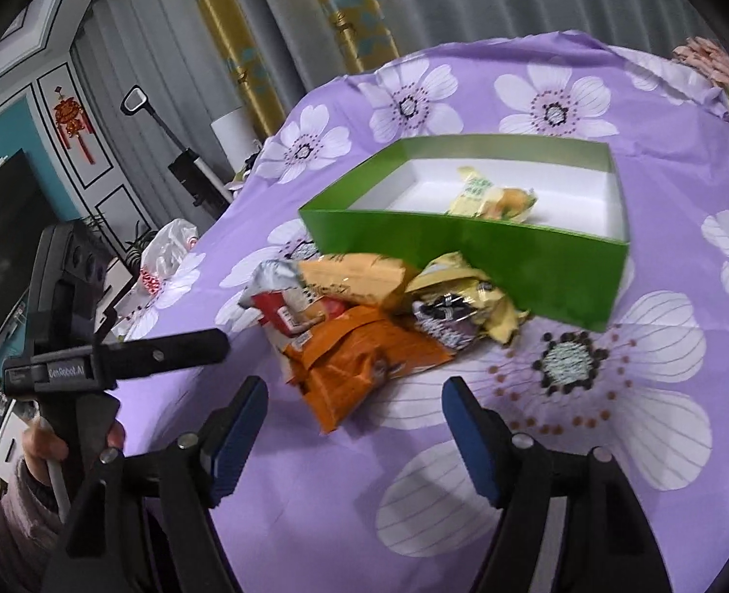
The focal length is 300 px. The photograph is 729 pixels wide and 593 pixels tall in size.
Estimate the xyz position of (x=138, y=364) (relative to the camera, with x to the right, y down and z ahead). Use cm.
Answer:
(-10.1, 3.0, 10.3)

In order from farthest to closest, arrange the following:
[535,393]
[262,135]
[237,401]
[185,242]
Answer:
1. [262,135]
2. [185,242]
3. [535,393]
4. [237,401]

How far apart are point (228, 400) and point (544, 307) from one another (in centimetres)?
24.7

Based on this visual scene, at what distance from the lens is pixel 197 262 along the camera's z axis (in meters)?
0.47

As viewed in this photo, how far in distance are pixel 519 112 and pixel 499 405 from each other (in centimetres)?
53.1

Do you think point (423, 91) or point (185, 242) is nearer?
point (423, 91)

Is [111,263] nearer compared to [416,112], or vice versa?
[416,112]

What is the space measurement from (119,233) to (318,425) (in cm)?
255.8

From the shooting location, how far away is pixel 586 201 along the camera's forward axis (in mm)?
252

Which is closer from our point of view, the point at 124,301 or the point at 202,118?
the point at 124,301

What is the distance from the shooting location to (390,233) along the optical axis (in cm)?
21.9

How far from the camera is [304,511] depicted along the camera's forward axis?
0.13m

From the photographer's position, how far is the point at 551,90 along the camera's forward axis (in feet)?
1.19

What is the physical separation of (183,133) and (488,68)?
5.269 feet

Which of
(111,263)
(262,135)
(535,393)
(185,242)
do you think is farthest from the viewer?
(111,263)

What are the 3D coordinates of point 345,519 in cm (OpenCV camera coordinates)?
(-1.0, 11.6, 12.4)

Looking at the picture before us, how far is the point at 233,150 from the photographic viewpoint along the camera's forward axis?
1.08 m

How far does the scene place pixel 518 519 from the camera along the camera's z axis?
1.67 inches

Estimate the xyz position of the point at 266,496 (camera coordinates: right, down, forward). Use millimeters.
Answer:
(-59, 121, 144)

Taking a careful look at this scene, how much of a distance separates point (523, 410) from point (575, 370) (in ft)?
0.14

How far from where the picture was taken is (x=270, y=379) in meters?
0.22

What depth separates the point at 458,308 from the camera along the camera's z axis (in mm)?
156

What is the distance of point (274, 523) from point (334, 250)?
234 millimetres
